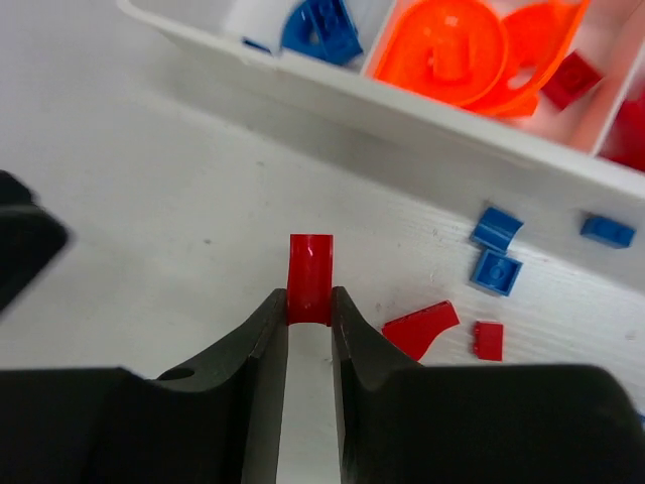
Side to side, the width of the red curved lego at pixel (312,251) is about 0.015 m.
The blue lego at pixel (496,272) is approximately 0.017 m in width.
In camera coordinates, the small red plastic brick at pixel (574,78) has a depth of 0.160 m.
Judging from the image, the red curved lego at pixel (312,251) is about 0.031 m long.
